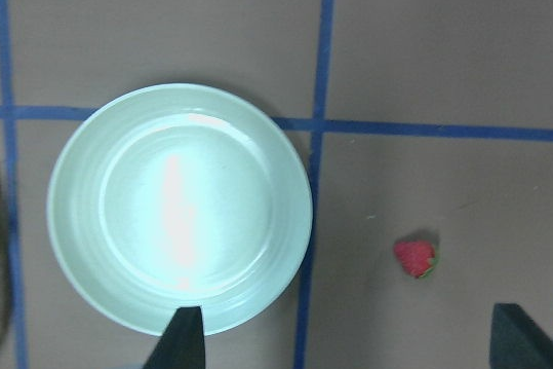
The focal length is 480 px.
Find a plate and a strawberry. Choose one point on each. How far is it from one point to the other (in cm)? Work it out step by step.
Plate: at (179, 207), depth ≈ 38.4 cm
Strawberry: at (417, 256), depth ≈ 39.2 cm
Offset in the image plane ≈ 19.6 cm
Depth offset = 39.2 - 38.4 = 0.8 cm
Straight-line distance = √(offset in the image plane² + depth offset²) = √(19.6² + 0.8²) = 19.6 cm
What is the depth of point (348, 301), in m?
0.42
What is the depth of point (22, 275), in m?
0.39
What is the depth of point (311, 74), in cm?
37.2
